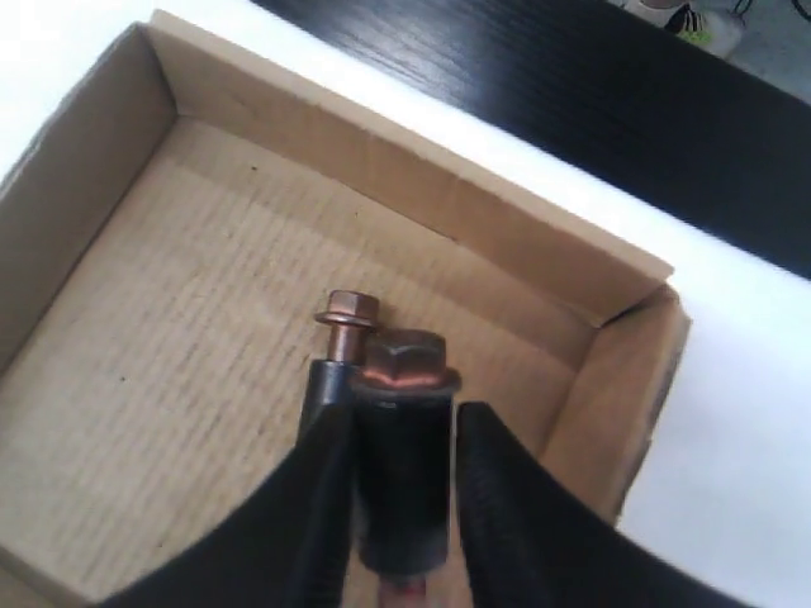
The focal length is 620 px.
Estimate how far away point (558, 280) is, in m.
0.18
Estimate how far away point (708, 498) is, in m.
0.19
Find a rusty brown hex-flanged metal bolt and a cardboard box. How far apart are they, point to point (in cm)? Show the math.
Rusty brown hex-flanged metal bolt: at (350, 316), depth ≈ 17.6 cm
Cardboard box: at (200, 190), depth ≈ 19.0 cm
Difference in the image plane ≈ 6.0 cm
Depth difference = 19.0 - 17.6 = 1.4 cm
Distance = √(difference in the image plane² + depth difference²) = √(6.0² + 1.4²) = 6.2 cm
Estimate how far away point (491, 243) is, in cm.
17.8
